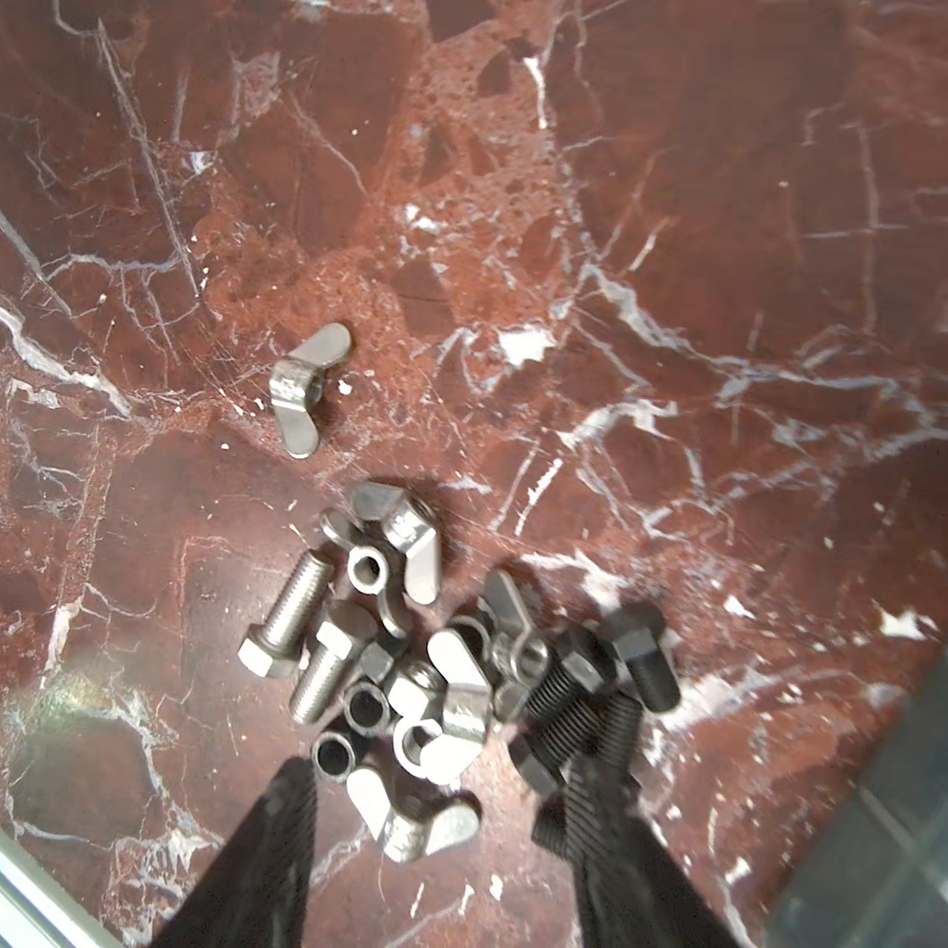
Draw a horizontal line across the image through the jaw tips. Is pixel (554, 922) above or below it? Below
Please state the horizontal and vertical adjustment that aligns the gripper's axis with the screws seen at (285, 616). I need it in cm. Left 6.5 cm, then down 6.1 cm
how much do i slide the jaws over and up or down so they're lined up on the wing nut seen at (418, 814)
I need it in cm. Left 0.9 cm, then down 12.4 cm
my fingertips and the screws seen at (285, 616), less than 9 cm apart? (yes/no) No
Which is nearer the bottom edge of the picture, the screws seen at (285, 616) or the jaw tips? The jaw tips
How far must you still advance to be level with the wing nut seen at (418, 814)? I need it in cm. About 7.4 cm
